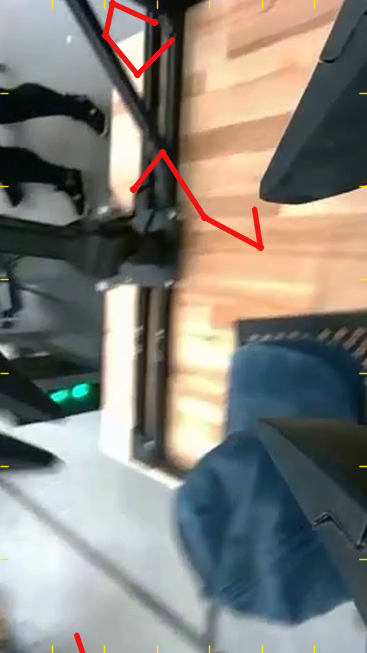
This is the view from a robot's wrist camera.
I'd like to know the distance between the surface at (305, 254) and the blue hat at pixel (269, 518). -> 358 millimetres
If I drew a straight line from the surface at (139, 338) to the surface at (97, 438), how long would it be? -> 1921 millimetres
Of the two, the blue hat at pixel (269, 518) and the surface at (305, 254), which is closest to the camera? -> The blue hat at pixel (269, 518)
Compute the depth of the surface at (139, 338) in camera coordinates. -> 827 millimetres
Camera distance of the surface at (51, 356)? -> 2430 millimetres
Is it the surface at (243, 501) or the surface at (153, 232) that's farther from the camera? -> The surface at (153, 232)
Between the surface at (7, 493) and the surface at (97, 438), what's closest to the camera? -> The surface at (97, 438)
